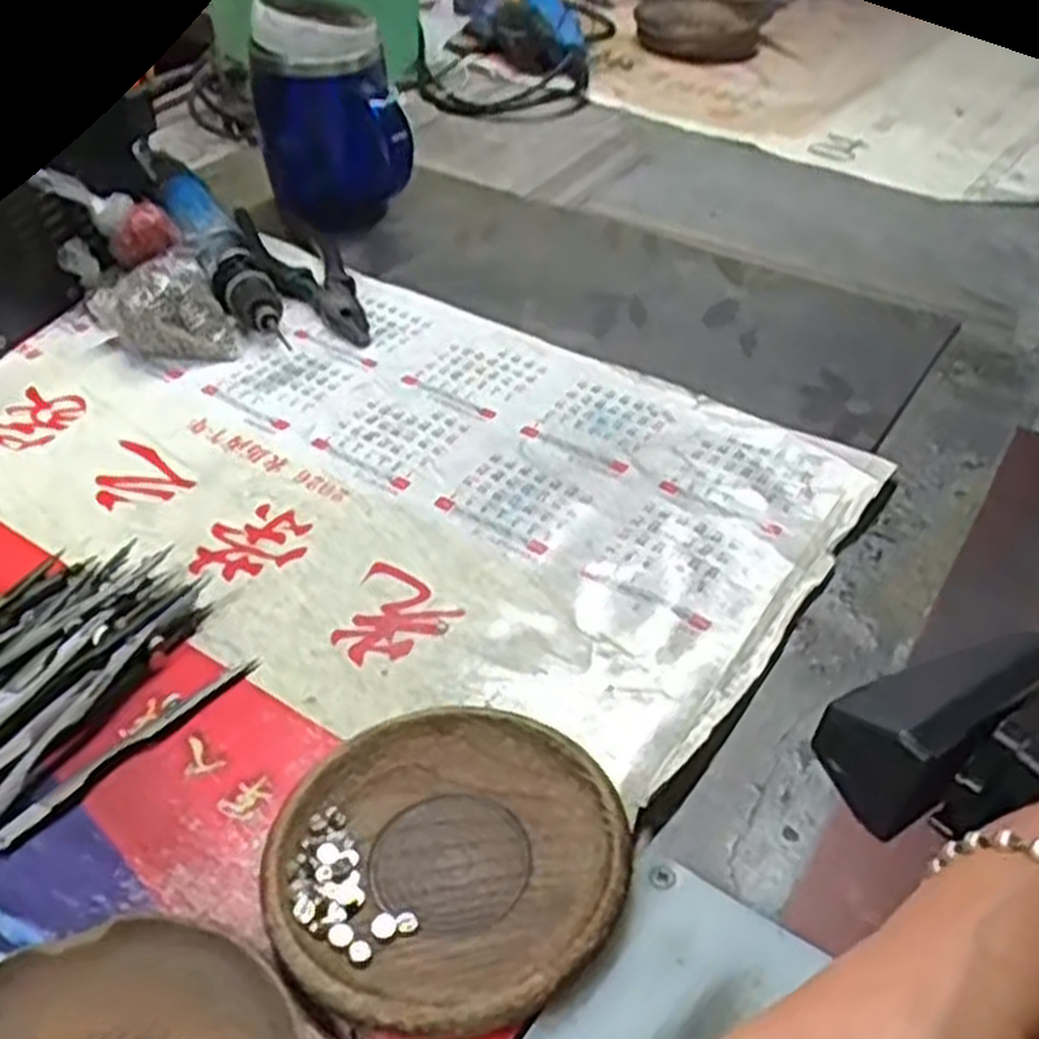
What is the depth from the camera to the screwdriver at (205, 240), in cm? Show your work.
Edge pixels: (163, 152), (286, 348)
Real size across the view ≈ 14.5 cm
Apparent size = √((286 − 163)² + (348 − 152)²) = 231 px
Focal length ≈ 1010 px
Depth = focal length × real size / apparent size = 1010 × 14.5 / 231 = 63.4 cm
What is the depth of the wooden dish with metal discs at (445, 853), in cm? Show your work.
Edge pixels: (258, 874), (632, 872)
Real size across the view ≈ 12.2 cm
Apparent size = √((632 − 258)² + (874 − 872)²) = 374 px
Depth = focal length × real size / apparent size = 1010 × 12.2 / 374 = 32.9 cm
